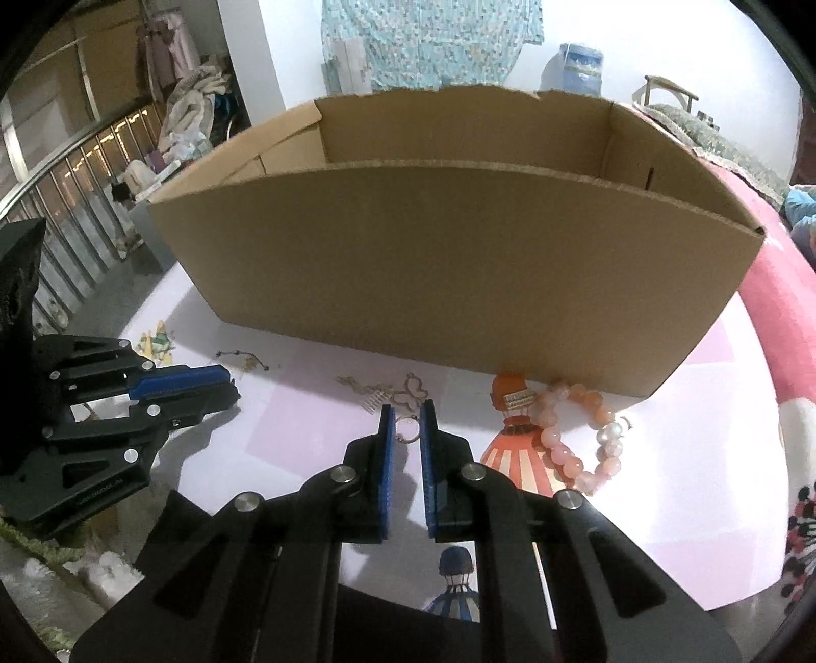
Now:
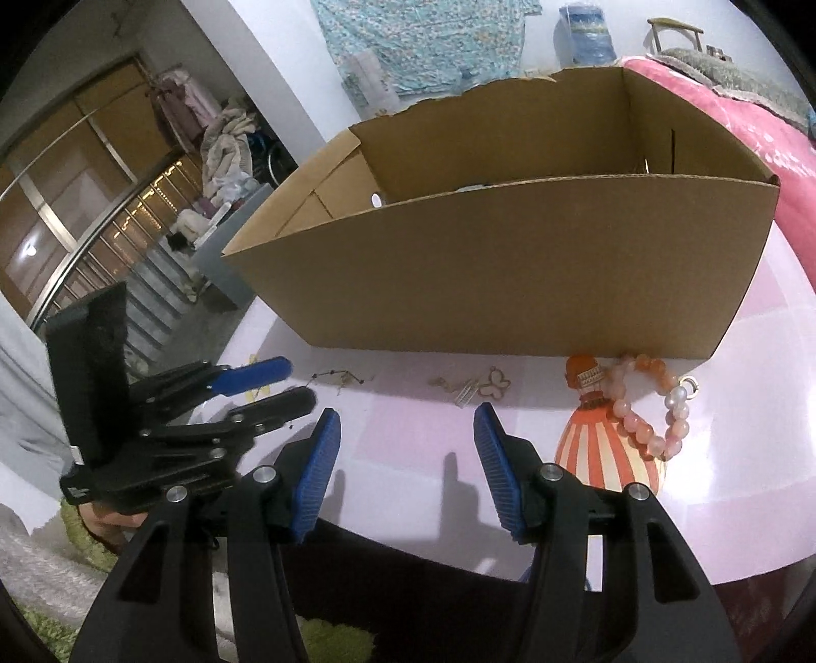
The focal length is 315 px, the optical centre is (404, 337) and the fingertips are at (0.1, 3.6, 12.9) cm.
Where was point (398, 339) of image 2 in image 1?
[312, 327]
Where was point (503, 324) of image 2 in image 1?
[431, 327]
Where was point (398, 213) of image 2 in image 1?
[338, 179]
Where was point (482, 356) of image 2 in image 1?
[400, 360]
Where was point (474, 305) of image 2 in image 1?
[403, 300]
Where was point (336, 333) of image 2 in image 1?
[249, 311]
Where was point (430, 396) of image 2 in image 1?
[337, 395]
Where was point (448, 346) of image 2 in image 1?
[365, 343]
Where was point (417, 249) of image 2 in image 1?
[354, 222]
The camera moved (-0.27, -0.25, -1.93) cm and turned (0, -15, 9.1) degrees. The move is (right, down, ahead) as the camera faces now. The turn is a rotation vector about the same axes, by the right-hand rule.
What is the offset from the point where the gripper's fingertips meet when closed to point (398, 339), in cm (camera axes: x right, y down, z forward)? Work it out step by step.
Match in image 1: (312, 327)
Lens distortion: small
With the camera's turn undone = (312, 327) rotated by (0, 15, -9.1) degrees = (396, 335)
Parallax in y = 335 - 339 = -4 px, too small to triangulate
Depth by eye: about 20.5 cm
Right of the camera = (x - centre x) * depth / focal length = (398 - 404) * 20.5 / 315 = -0.4 cm
Down from the camera = (y - centre y) * depth / focal length = (339 - 337) * 20.5 / 315 = 0.1 cm
Offset = (right, down, depth) - fingertips = (-0.4, 0.1, 20.5) - (0.1, 3.6, 12.9) = (-0.5, -3.5, 7.6) cm
Would the fingertips close on that exact spot? no
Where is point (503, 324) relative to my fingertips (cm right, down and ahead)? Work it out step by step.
Match in image 1: (431, 327)
Lens distortion: too large to triangulate
Depth by eye: about 15.5 cm
Right of the camera: about 5.1 cm
Down from the camera: about -0.7 cm
Offset = (right, down, depth) - fingertips = (5.1, -0.7, 15.5) - (0.1, 3.6, 12.9) = (5.0, -4.3, 2.6) cm
Would the fingertips close on that exact spot? no
